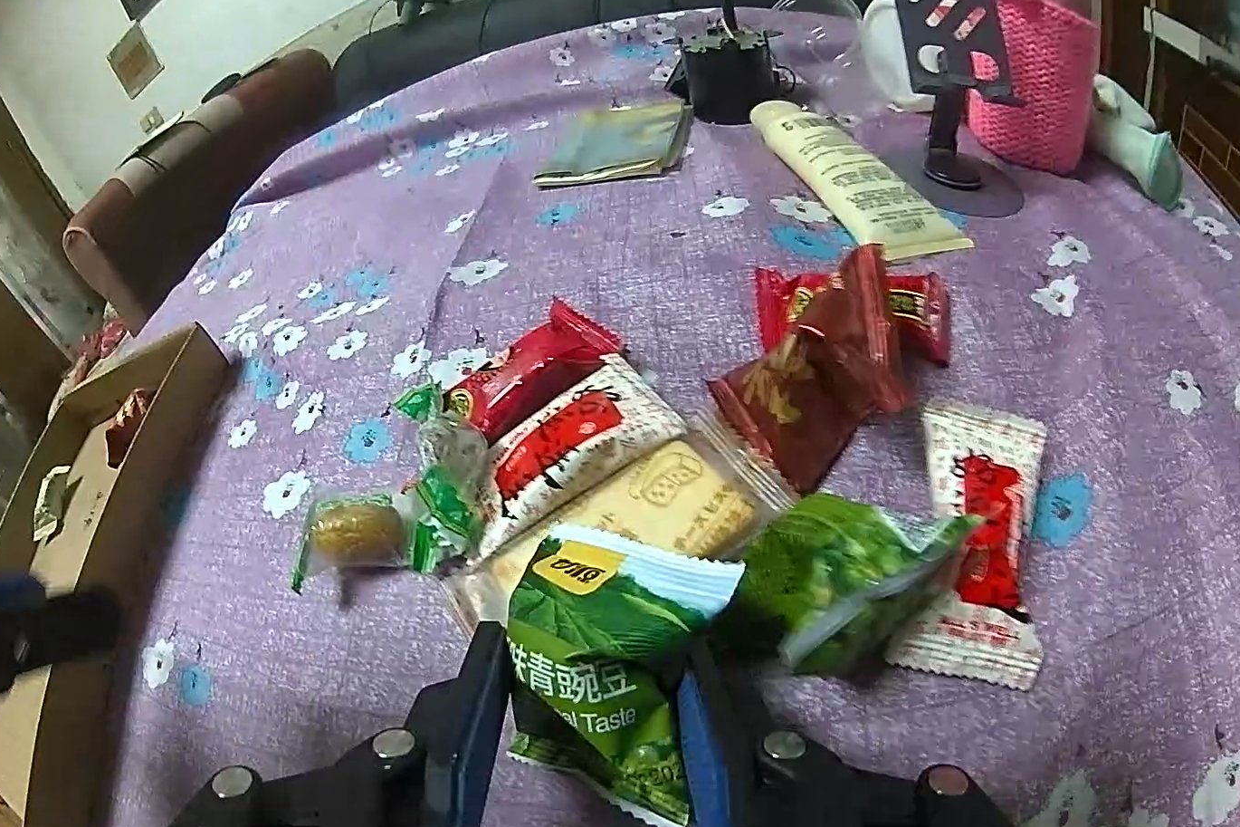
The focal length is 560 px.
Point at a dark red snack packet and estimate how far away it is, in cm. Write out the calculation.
Position in the image: (552, 357)
Endpoints: (472, 425), (591, 321)
Size in pixels = √((591 - 472)² + (425 - 321)²) = 158 px
True size ≈ 5.2 cm
Depth = focal length × true size / size in pixels = 560 × 5.2 / 158 = 18.4 cm
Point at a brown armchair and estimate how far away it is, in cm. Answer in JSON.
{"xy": [160, 210], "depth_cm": 90.4}
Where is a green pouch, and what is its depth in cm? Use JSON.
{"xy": [597, 607], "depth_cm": 9.7}
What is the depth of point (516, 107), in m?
0.361
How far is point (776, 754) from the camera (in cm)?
7.2
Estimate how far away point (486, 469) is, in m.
0.164
